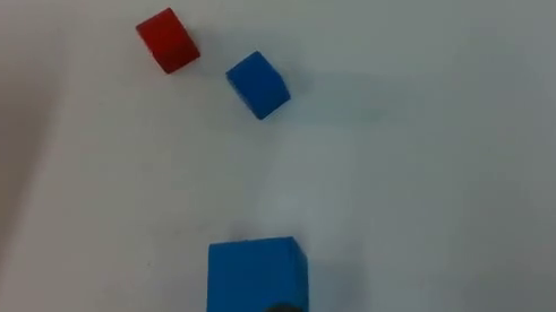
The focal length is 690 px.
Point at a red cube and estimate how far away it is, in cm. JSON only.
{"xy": [164, 34], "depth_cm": 48.1}
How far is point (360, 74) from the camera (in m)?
0.483
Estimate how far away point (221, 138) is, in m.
0.476
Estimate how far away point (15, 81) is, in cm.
51.4
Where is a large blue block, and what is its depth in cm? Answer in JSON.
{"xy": [255, 275], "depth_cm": 38.5}
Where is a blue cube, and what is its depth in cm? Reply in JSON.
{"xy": [259, 85], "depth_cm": 45.7}
